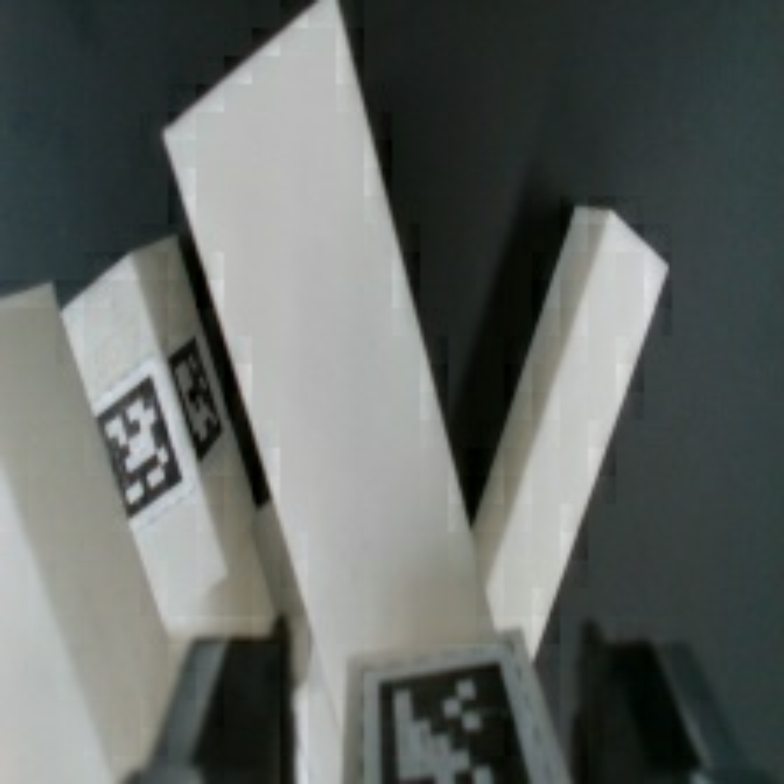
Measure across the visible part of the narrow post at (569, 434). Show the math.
Actual size ≈ 3.2 cm
Endpoints: (509, 414), (605, 446)
Size in the image = √((605 − 509)² + (446 − 414)²) = 101 px
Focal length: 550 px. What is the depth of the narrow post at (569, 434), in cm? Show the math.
Depth = focal length × actual size / size in the image = 550 × 3.2 / 101 = 17.4 cm
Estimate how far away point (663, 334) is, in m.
0.194
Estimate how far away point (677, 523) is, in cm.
20.2
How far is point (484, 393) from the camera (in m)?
0.194
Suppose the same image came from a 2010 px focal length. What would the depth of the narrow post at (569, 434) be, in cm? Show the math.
Depth = focal length × actual size / size in the image = 2010 × 3.2 / 101 = 63.7 cm
